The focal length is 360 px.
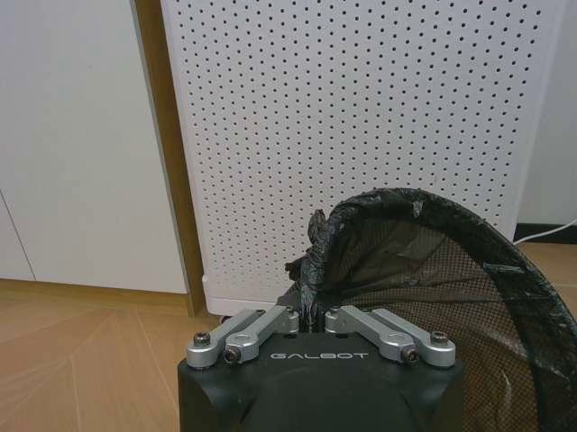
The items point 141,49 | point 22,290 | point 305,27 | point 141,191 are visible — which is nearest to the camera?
point 305,27

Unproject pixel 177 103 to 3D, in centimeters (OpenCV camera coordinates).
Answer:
(-20.1, -20.7, 62.6)

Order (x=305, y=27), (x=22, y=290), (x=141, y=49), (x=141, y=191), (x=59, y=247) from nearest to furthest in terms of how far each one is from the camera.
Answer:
(x=305, y=27)
(x=141, y=49)
(x=141, y=191)
(x=59, y=247)
(x=22, y=290)

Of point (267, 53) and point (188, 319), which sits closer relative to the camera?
point (267, 53)

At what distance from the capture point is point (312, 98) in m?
0.53

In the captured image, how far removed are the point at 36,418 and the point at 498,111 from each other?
0.86 meters

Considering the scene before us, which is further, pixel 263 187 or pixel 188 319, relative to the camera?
pixel 188 319

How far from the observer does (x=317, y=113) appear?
532mm

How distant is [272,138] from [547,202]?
897 millimetres

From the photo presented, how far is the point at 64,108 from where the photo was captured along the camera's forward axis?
2.101ft

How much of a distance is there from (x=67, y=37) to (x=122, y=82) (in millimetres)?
113

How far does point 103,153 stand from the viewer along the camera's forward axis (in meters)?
0.66

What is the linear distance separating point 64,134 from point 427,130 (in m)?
0.64

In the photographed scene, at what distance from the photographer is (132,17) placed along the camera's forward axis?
1.809ft

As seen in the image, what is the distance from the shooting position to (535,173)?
0.99 m

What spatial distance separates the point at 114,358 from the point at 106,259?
208mm

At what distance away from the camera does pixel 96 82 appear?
60.8 cm

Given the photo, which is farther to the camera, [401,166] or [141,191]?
[141,191]

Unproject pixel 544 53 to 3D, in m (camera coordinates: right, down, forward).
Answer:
(0.325, -0.215, 0.451)

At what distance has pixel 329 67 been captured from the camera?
503 millimetres

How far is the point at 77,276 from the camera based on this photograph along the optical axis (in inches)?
31.79

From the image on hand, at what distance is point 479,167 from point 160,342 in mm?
678

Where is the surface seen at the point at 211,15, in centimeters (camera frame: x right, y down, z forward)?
(-11.4, -29.5, 50.6)
